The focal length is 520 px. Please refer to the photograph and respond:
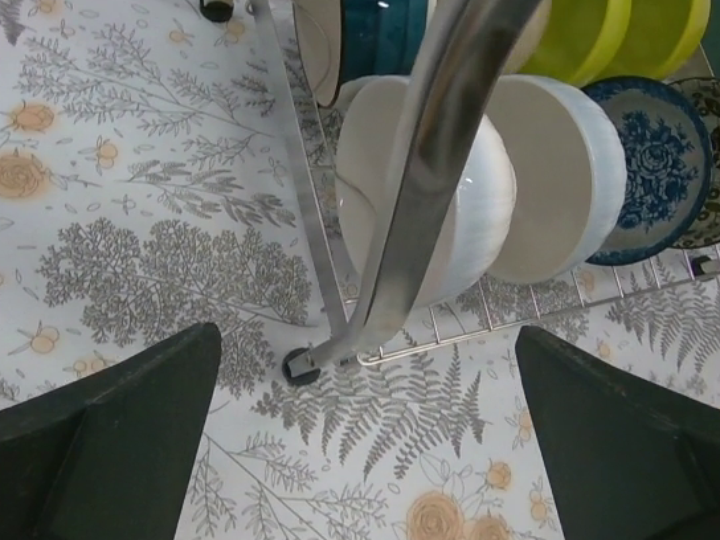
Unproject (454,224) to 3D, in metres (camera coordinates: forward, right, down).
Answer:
(0.220, 0.040, -0.019)

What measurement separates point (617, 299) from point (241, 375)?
30.4cm

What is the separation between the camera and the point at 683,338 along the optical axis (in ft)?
1.424

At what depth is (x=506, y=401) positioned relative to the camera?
36.4cm

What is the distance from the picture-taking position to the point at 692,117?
28.8 cm

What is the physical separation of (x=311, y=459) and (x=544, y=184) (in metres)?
0.207

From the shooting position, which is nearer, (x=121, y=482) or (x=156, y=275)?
(x=121, y=482)

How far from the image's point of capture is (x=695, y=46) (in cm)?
34.9

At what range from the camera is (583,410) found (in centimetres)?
10.3

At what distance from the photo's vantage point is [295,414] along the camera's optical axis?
31.6 centimetres

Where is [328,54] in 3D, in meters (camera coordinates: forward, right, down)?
(0.273, -0.016, -0.113)

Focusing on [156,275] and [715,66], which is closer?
[156,275]

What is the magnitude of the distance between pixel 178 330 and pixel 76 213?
9.1 cm

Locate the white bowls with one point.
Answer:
(475,207)

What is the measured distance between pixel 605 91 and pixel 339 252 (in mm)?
201

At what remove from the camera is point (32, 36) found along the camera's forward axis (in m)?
0.325

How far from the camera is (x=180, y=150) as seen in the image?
13.24 inches

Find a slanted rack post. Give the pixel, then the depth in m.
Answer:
[436,152], 0.135 m
